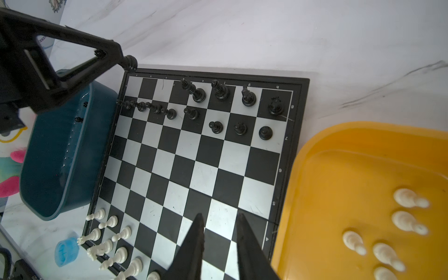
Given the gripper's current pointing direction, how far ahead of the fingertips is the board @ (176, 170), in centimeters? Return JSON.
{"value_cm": 12.1}
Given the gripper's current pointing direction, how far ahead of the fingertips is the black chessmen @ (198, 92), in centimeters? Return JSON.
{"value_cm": 15.5}
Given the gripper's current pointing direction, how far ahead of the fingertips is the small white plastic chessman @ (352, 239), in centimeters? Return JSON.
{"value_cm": 3.0}
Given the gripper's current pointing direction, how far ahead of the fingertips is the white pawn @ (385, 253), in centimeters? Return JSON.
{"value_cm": 1.9}
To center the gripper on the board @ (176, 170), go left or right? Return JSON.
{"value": "left"}
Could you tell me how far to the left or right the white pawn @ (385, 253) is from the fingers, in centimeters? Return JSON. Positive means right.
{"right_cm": 15.6}
